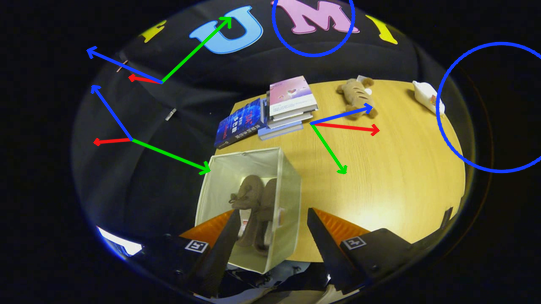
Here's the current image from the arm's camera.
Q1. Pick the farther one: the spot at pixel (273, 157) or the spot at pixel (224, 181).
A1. The spot at pixel (224, 181)

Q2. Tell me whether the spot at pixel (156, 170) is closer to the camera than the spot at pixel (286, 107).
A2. No

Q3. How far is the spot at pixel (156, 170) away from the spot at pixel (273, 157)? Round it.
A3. Approx. 0.82 meters

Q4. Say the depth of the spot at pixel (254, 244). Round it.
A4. Approx. 0.29 meters

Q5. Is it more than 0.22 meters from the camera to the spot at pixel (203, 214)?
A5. Yes

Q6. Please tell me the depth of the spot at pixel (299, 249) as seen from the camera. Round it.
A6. Approx. 0.29 meters

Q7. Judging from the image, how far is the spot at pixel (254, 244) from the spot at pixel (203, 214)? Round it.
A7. Approx. 0.16 meters

